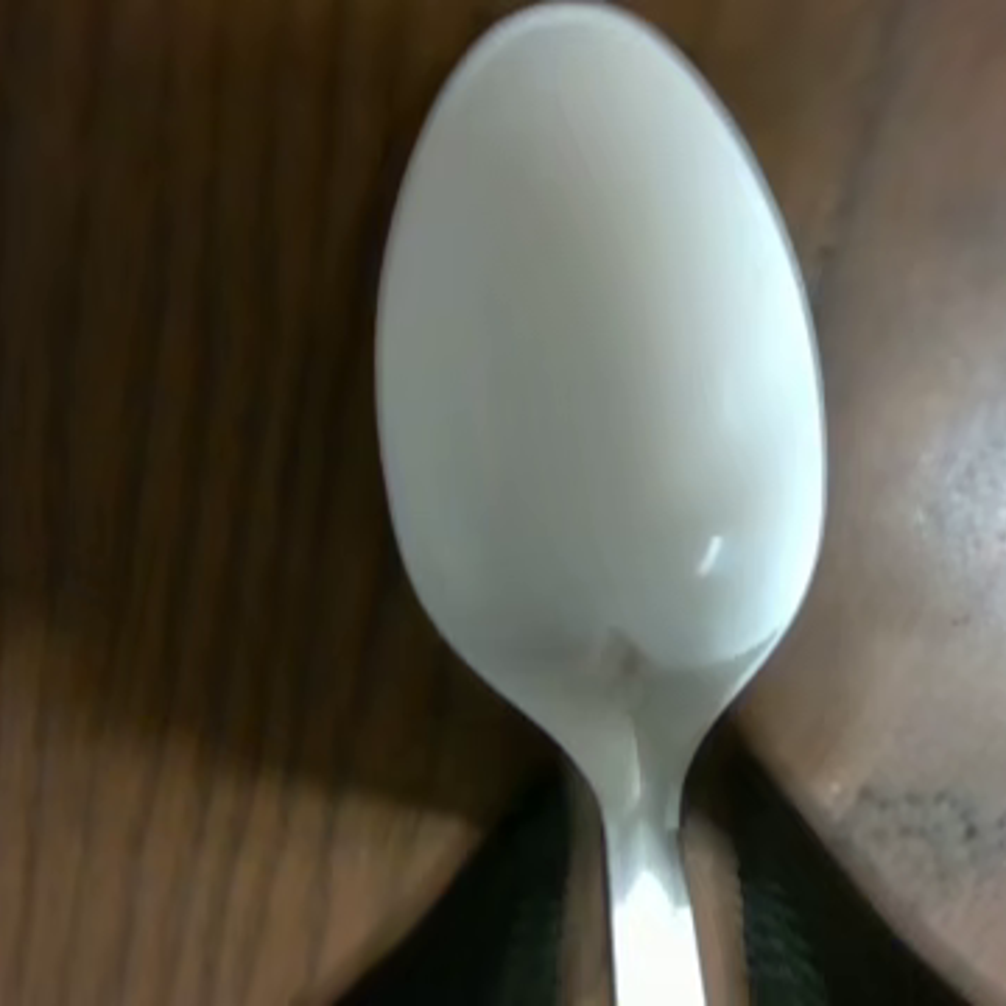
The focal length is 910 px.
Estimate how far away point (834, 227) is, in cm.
7.2
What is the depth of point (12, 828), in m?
0.10
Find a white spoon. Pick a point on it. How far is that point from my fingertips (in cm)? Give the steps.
Where the fingertips would meet: at (635, 832), depth ≈ 9.5 cm
White spoon: at (604, 423), depth ≈ 7.3 cm
Ahead = object depth − fingertip depth = 7.3 − 9.5 = -2.2 cm
Right of the fingertips ≈ -0.2 cm
Down from the fingertips ≈ -4.1 cm
Distance = √(ahead² + right² + down²) = √((-2.2)² + (-0.2)² + (-4.1)²) = 4.7 cm
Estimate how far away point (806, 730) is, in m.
0.09
